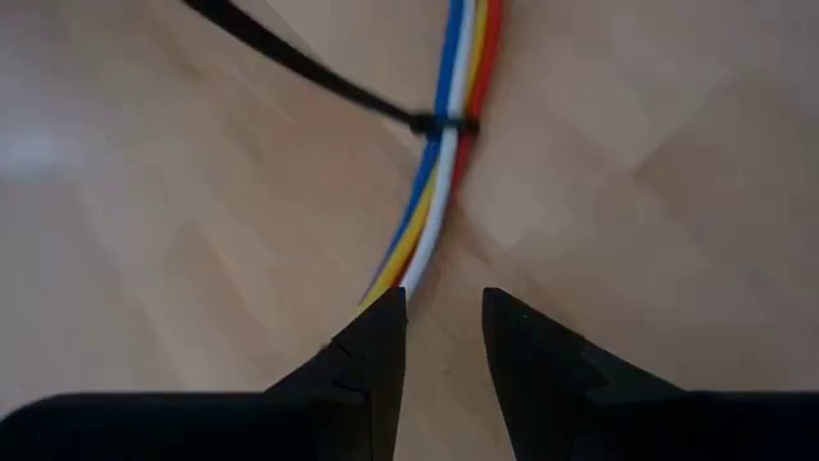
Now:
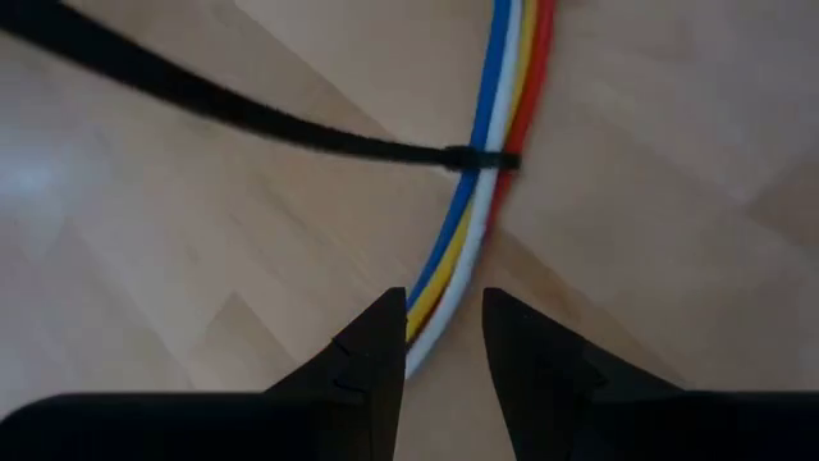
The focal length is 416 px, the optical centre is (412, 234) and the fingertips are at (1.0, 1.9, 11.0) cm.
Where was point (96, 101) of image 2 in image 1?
[100, 52]
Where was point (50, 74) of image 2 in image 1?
[62, 25]
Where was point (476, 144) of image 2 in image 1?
[439, 110]
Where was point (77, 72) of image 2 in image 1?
[87, 25]
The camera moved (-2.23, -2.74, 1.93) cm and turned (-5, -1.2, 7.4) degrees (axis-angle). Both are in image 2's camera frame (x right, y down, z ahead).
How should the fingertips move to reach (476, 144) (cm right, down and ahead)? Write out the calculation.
Match in image 1: (439, 110)
Lens distortion: small
Corrected for the turn = (439, 110) rotated by (5, 1.2, -7.4) degrees = (430, 66)
Parallax in y = 66 − 144 = -78 px
Pixels from centre = 66 − 234 = -168 px
Depth = (focal length × move down − pixels from centre × move ahead) / parallax = (416 × (-2.74) − (-168) × 1.93) / (-78) = (-1139.84 − (-324.24)) / (-78) = -815.6 / (-78) = 10.5 cm
Right of the camera = (x − centre x) × depth / focal length = (476 − 412) × 10.5 / 416 = 1.6 cm
Down from the camera = (y − centre y) × depth / focal length = (144 − 234) × 10.5 / 416 = -2.3 cm
Offset = (right, down, depth) − fingertips = (1.6, -2.3, 10.5) − (1.0, 1.9, 11.0) = (0.6, -4.2, -0.5) cm
Between the fingers? no
